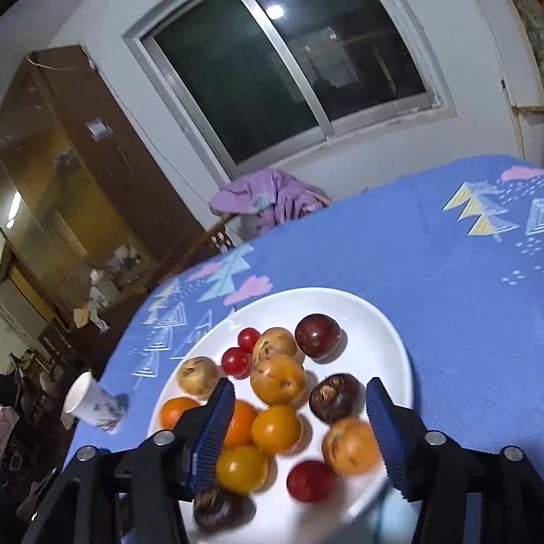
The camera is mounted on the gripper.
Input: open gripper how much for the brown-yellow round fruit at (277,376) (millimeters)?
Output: 42 millimeters.
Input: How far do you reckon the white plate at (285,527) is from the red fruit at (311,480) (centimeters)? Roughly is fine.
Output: 5 centimeters.
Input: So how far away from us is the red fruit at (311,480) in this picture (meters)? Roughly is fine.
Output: 0.15 meters.
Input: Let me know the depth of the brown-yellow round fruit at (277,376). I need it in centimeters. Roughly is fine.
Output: 21 centimeters.
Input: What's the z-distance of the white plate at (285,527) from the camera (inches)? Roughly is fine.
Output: 6 inches.
